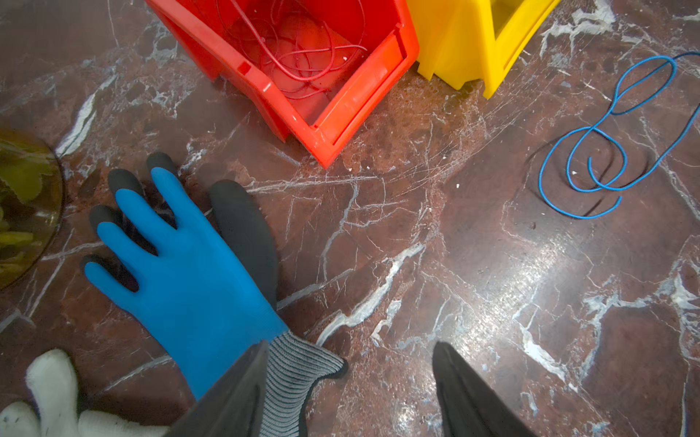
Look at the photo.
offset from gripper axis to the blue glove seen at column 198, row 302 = 10.5 cm left and 3.9 cm down
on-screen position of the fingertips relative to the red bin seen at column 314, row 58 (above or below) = below
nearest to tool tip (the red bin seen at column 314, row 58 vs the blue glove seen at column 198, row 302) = the blue glove
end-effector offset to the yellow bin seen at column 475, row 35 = 8.4 cm right, 11.6 cm up and 13.5 cm forward
